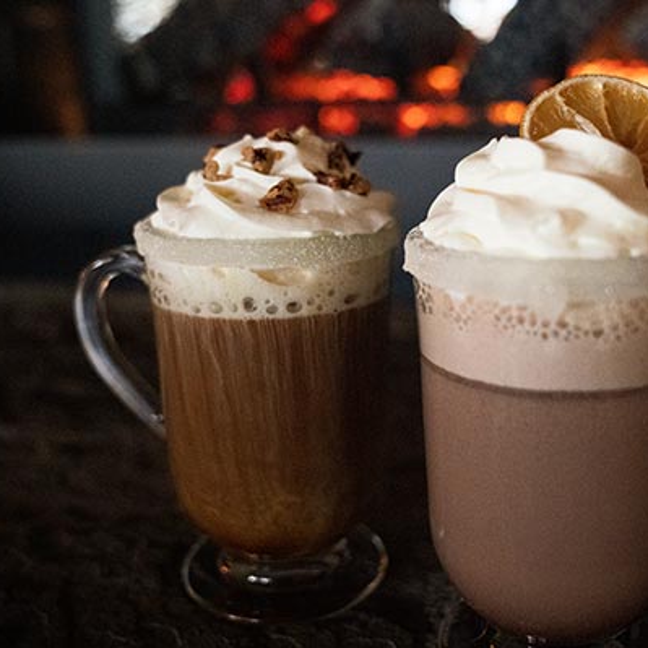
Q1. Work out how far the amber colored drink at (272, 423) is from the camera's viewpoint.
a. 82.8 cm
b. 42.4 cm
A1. b.

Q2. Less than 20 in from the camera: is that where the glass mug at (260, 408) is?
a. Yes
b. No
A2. a.

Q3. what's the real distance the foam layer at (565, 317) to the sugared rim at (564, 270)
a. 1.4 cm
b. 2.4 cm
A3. a.

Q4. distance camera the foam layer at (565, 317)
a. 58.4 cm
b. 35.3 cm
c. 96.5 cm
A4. b.

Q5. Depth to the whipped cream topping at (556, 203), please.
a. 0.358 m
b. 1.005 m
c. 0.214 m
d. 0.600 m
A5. a.

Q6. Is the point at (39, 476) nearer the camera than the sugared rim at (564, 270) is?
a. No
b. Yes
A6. a.

